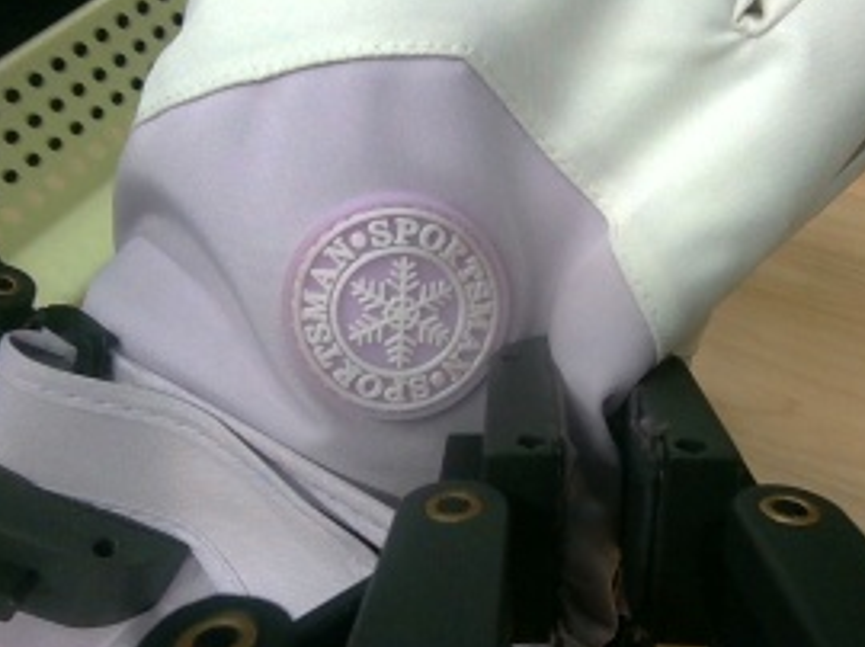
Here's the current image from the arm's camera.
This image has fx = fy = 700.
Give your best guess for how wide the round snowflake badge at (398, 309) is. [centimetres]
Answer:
2.7cm.
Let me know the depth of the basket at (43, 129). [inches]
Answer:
15.3in.
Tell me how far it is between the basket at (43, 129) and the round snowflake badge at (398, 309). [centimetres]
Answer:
40.8cm.
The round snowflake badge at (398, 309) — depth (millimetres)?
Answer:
89mm.
